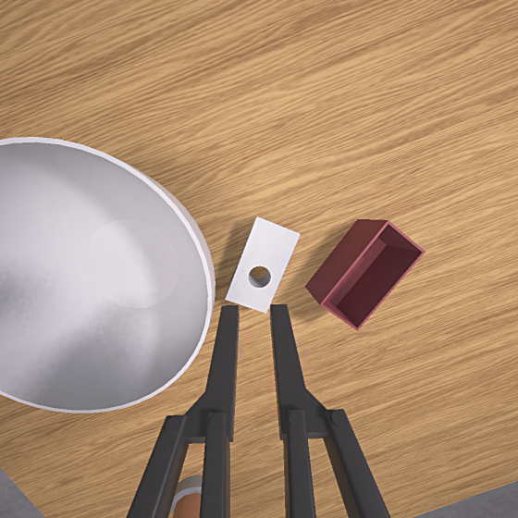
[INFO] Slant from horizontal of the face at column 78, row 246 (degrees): 35
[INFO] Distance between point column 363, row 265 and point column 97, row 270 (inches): 14.5
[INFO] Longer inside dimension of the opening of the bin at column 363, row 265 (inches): 4.6
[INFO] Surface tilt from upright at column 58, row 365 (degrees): 13
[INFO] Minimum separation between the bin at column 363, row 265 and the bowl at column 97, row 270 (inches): 4.8
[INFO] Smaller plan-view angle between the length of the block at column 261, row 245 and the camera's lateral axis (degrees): 68
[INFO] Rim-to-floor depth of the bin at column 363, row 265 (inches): 2.4
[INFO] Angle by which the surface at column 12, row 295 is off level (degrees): 66
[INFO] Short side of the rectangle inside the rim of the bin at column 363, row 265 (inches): 2.2
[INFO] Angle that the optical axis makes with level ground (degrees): 77
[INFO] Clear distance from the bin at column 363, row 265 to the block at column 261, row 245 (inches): 1.9
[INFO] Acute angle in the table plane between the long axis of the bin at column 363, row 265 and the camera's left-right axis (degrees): 54
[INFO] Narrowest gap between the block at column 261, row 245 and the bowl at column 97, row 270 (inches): 1.0
